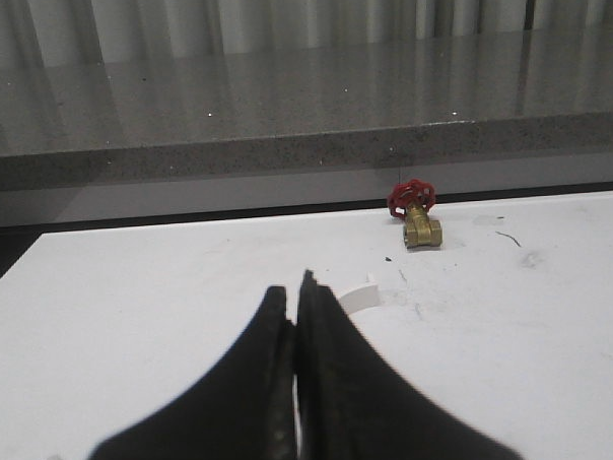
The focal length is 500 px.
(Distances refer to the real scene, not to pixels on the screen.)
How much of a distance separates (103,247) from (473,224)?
0.402m

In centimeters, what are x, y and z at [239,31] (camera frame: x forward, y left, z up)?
(106.6, 14.7, 43.0)

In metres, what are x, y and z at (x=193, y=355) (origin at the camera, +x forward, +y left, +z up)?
(0.382, 0.086, -0.095)

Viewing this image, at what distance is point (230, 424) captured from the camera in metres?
0.066

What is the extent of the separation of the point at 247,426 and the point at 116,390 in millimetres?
327

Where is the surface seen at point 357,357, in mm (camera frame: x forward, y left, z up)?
(88, -9, -22)

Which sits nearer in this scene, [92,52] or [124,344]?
[124,344]

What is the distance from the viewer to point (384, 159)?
558 millimetres

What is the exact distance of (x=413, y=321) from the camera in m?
0.400

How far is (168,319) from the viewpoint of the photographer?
0.424m

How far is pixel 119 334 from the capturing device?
41.0cm

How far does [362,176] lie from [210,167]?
17.4 cm

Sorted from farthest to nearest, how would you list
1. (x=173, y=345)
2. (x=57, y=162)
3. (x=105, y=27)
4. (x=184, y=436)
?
(x=105, y=27), (x=57, y=162), (x=173, y=345), (x=184, y=436)

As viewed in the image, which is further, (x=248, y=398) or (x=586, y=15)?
(x=586, y=15)

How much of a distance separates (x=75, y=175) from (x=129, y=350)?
0.260 metres

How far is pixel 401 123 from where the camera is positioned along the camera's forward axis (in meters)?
0.553

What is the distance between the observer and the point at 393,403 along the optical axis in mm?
74

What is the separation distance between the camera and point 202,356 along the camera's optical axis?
38.1 centimetres

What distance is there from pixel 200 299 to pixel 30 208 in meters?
0.277

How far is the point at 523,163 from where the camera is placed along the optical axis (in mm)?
568

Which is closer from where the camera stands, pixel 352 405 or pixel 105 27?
pixel 352 405

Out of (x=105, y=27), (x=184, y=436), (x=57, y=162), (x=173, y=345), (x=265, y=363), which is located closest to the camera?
(x=184, y=436)

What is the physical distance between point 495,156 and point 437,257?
158mm
